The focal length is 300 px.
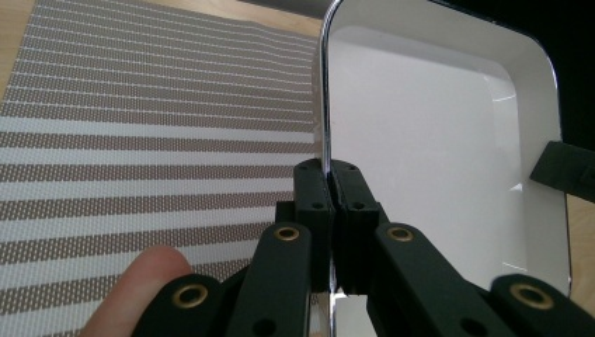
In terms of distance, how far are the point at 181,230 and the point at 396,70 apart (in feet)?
0.509

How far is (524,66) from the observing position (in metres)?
0.186

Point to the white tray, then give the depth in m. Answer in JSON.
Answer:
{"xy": [437, 141], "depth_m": 0.168}

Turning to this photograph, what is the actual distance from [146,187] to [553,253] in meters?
0.234

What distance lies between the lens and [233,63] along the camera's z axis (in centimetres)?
28.6

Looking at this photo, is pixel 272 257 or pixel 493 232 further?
pixel 493 232

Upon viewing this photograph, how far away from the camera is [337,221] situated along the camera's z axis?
0.083 meters

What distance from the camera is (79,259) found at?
6.08 inches

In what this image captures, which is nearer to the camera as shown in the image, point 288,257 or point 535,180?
point 288,257

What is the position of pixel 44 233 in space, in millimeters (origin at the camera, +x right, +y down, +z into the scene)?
(-129, 34, 155)

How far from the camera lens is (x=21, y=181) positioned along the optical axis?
0.539ft

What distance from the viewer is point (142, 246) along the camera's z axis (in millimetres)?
169

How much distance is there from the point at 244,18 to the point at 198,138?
0.185m

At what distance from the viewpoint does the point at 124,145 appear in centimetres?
19.9

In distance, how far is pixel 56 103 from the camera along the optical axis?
198mm

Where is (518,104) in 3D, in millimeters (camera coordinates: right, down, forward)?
(138, -39, 186)

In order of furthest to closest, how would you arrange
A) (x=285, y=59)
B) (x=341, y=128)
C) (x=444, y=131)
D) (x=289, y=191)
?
1. (x=285, y=59)
2. (x=289, y=191)
3. (x=444, y=131)
4. (x=341, y=128)

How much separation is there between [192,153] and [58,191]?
0.260ft
